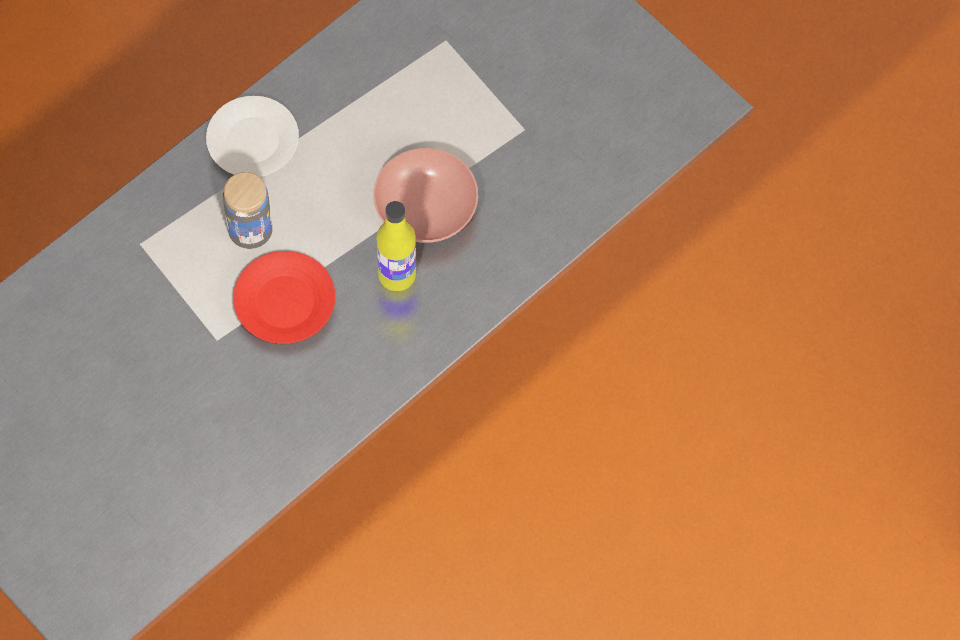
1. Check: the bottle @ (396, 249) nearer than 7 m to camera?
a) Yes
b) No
a) Yes
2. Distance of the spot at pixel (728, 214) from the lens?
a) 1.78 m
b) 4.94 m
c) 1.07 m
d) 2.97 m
b) 4.94 m
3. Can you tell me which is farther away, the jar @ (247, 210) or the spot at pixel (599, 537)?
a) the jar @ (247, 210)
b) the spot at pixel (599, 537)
b) the spot at pixel (599, 537)
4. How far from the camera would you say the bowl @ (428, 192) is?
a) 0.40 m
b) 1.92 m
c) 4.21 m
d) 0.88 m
c) 4.21 m
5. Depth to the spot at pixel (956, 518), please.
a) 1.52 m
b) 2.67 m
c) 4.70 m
c) 4.70 m
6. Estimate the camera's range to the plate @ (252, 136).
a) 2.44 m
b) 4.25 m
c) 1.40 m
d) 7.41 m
b) 4.25 m
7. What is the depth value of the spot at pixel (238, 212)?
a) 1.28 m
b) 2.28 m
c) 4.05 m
c) 4.05 m
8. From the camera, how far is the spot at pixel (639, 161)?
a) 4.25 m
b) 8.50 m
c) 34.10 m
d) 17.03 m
a) 4.25 m
